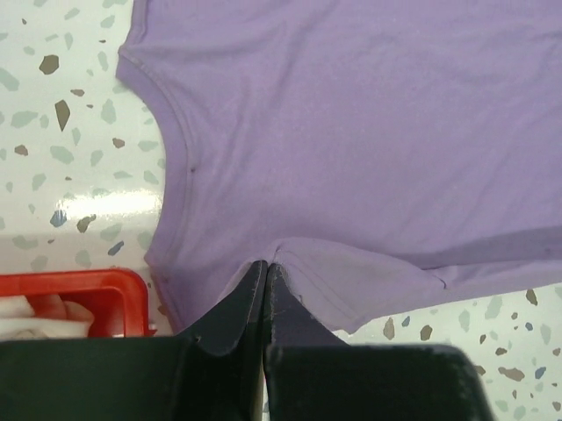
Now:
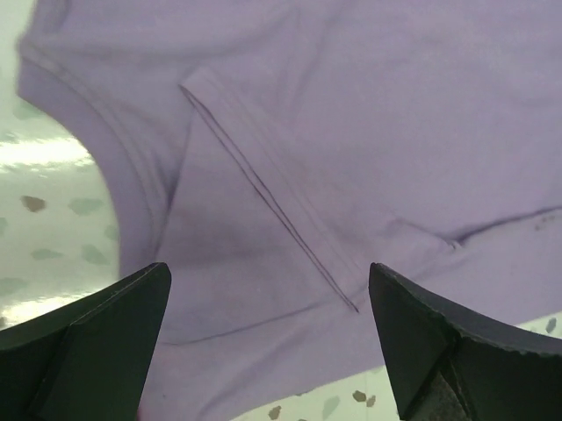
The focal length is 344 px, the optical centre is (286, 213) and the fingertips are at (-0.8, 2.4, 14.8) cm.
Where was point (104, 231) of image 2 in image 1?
[157, 162]
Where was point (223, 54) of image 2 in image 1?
[234, 53]
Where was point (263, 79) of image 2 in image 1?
[262, 68]
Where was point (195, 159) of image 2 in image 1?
[216, 115]
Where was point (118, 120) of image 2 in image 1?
[170, 92]
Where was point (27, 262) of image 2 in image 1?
[111, 179]
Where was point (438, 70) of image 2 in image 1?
[393, 58]
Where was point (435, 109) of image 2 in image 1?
[394, 85]
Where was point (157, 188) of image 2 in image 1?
[191, 132]
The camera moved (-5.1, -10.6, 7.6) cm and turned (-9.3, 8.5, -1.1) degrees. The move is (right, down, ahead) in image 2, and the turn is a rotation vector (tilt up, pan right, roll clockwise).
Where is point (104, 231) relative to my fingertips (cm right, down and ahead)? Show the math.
In image 1: (157, 162)
Lens distortion: small
With the camera's turn undone = (157, 162) rotated by (9.3, -8.5, 1.1) degrees = (90, 94)
Shift in y = 94 - 231 = -137 px
Pixels from centre = 94 - 213 = -119 px
Depth = (focal length * move down - pixels from centre * move ahead) / shift = (344 * (-10.6) - (-119) * 7.6) / (-137) = (-3646.4 - (-904.4)) / (-137) = -2742 / (-137) = 20.0 cm
Right of the camera: about -10.7 cm
Down from the camera: about 1.0 cm
Offset = (right, down, depth) - fingertips = (-10.7, 1.0, 20.0) - (-0.8, 2.4, 14.8) = (-9.9, -1.4, 5.2) cm
Would the fingertips close on that exact spot? no
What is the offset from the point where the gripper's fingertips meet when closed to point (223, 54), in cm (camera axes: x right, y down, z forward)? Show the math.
In image 1: (234, 53)
Lens distortion: small
With the camera's turn undone = (234, 53) rotated by (9.3, -8.5, 1.1) degrees = (176, -31)
Shift in y = -31 - 54 = -85 px
Pixels from centre = -31 - 213 = -244 px
Depth = (focal length * move down - pixels from centre * move ahead) / shift = (344 * (-10.6) - (-244) * 7.6) / (-85) = (-3646.4 - (-1854.4)) / (-85) = -1792 / (-85) = 21.1 cm
Right of the camera = (x - centre x) * depth / focal length = (223 - 286) * 21.1 / 344 = -3.9 cm
Down from the camera = (y - centre y) * depth / focal length = (54 - 213) * 21.1 / 344 = -9.8 cm
Offset = (right, down, depth) - fingertips = (-3.9, -9.8, 21.1) - (-0.8, 2.4, 14.8) = (-3.1, -12.2, 6.3) cm
Would the fingertips close on that exact spot? no
